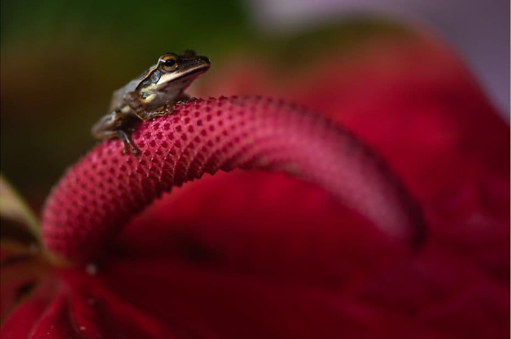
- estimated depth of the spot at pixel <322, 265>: 18cm
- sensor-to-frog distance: 14cm
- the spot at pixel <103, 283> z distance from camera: 17cm
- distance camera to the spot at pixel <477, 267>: 18cm
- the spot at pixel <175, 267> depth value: 18cm
